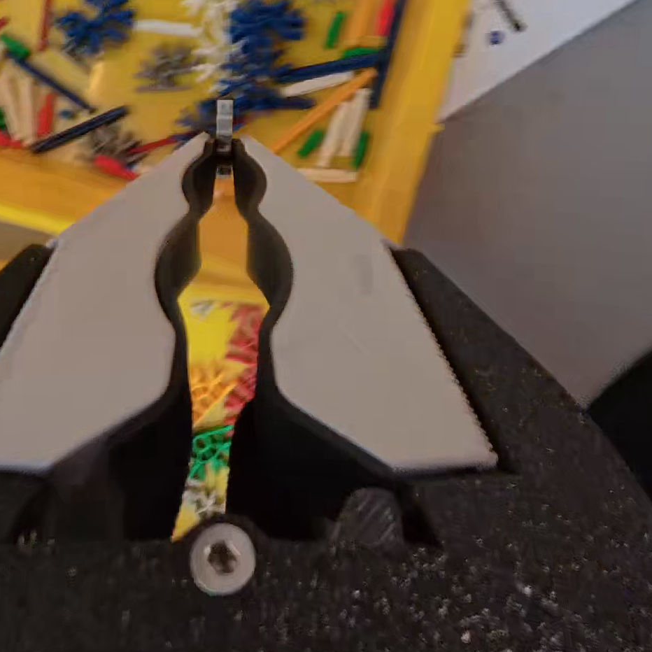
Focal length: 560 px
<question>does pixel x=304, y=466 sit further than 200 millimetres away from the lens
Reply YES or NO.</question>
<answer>NO</answer>
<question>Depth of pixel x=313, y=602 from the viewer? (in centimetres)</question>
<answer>5.6</answer>
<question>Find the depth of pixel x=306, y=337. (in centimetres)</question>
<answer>8.3</answer>
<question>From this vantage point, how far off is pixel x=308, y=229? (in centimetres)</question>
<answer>10.2</answer>
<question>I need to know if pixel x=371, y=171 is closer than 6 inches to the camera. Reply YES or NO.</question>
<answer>NO</answer>
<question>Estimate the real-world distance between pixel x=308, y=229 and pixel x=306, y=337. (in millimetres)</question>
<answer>26</answer>
